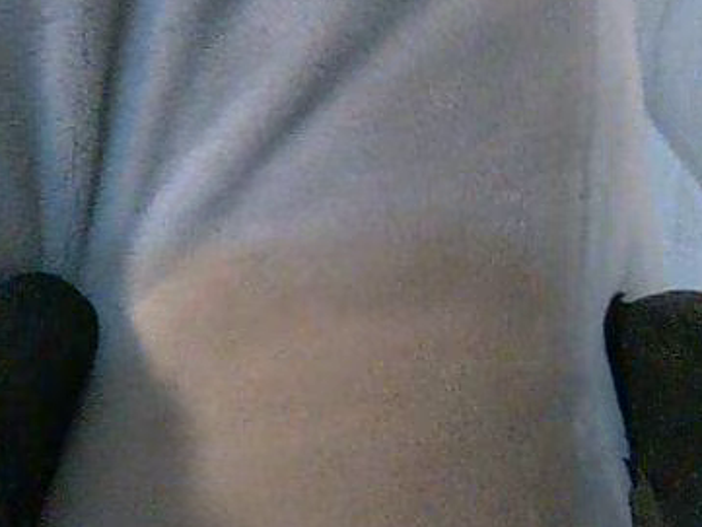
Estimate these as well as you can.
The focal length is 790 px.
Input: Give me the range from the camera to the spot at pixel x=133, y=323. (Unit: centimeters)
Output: 9.5 cm
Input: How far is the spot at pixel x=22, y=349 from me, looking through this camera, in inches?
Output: 3.2 in
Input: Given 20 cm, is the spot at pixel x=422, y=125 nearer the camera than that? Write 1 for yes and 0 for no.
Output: 1
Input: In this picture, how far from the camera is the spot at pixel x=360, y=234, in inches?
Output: 3.7 in
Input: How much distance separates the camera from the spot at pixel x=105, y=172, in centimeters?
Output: 9.4 cm
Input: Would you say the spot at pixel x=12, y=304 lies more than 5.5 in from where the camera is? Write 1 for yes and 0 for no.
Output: 0
